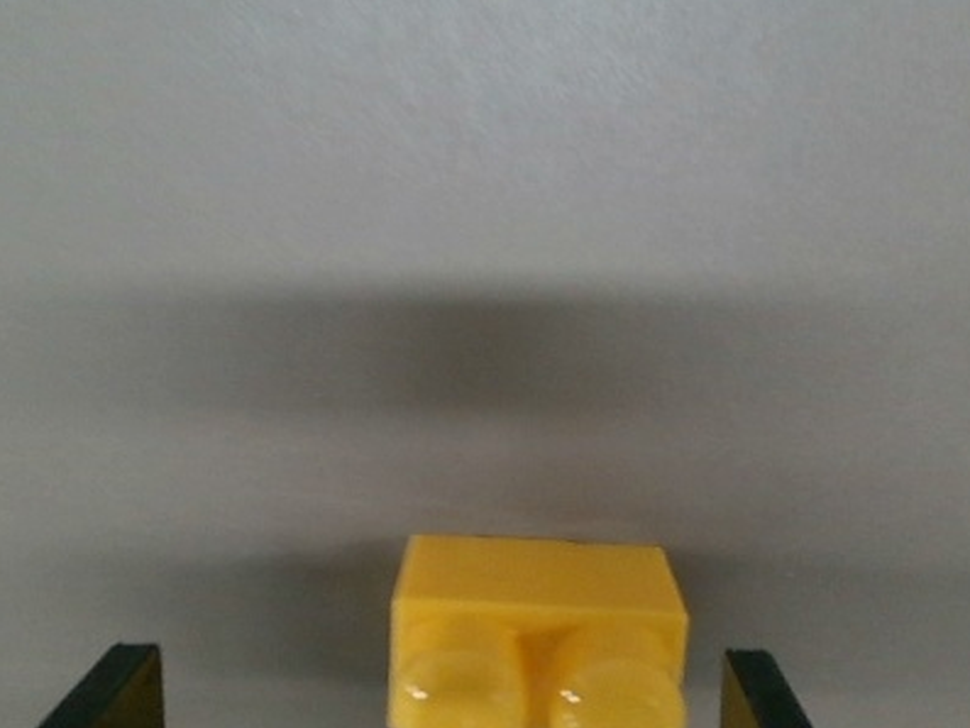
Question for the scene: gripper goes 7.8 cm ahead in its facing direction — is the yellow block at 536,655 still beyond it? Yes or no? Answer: No
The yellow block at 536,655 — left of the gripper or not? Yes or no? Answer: No
